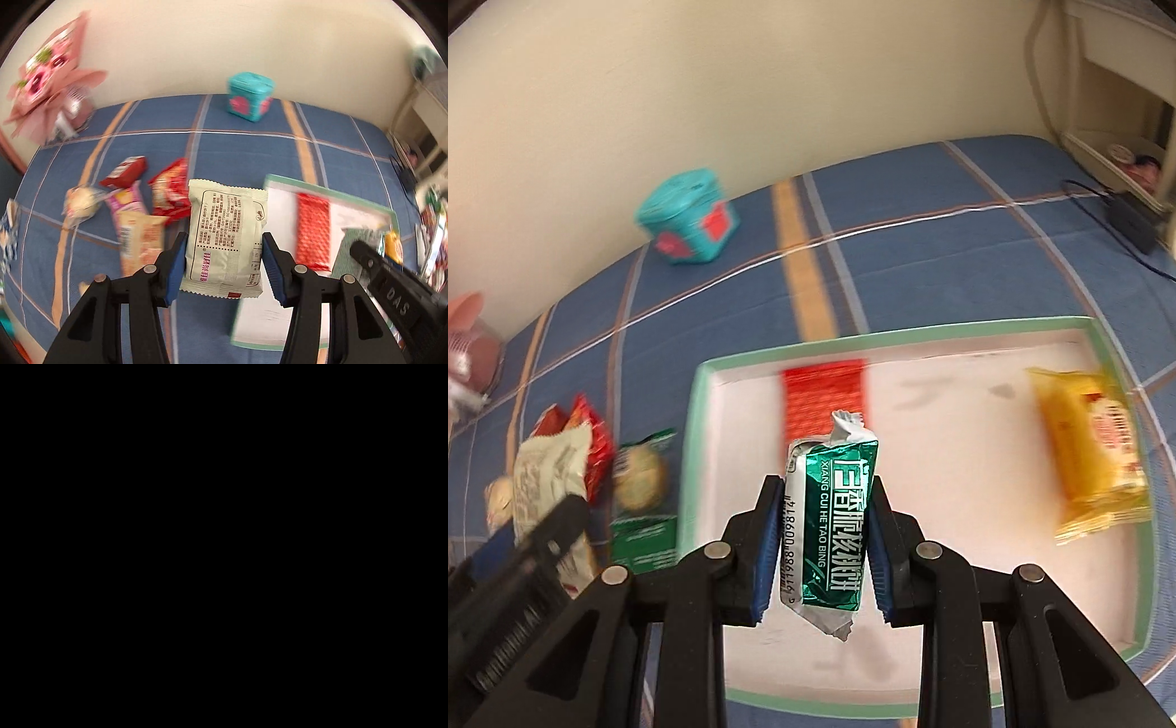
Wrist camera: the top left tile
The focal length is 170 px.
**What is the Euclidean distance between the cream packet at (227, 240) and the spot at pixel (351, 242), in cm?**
About 12.5 cm

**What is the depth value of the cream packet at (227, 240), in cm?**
About 10.7 cm

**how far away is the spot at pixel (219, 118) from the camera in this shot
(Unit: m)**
About 0.334 m

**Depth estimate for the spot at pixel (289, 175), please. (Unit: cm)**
About 26.8 cm

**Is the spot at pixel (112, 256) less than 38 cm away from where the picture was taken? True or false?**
True

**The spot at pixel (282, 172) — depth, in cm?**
About 27.0 cm

